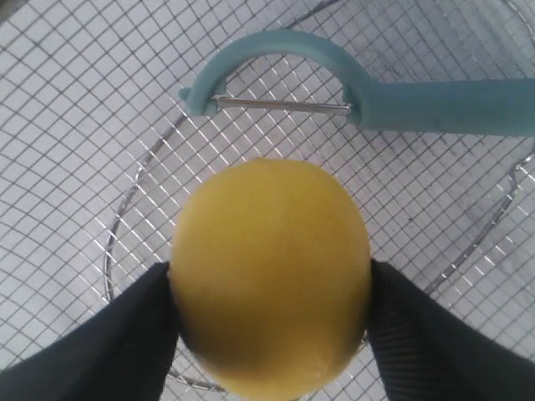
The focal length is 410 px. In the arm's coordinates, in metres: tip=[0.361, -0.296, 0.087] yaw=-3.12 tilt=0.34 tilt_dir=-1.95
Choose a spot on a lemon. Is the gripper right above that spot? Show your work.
Lemon: pixel (272, 271)
Where the gripper would land: (272, 291)
Error right in the picture ≈ -0.004 m
Error up in the picture ≈ 0.013 m
Picture right, in the arm's axes = (cos(yaw), sin(yaw)) = (cos(-3.12), sin(-3.12)) = (-1.000, -0.022)
Picture up, in the arm's axes = (-sin(yaw), cos(yaw)) = (0.022, -1.000)
Move = error right · picture right + error up · picture up = -0.004 · (-1.000, -0.022) + 0.013 · (0.022, -1.000) = (0.004, -0.013) m
Goal = tip + move = (0.361, -0.296) + (0.004, -0.013) = (0.365, -0.309) m
Distance to move = √(0.004² + (-0.013)²) = 0.014 m
Lined up (within 0.02 m)? 0.014 < 0.02, so yes
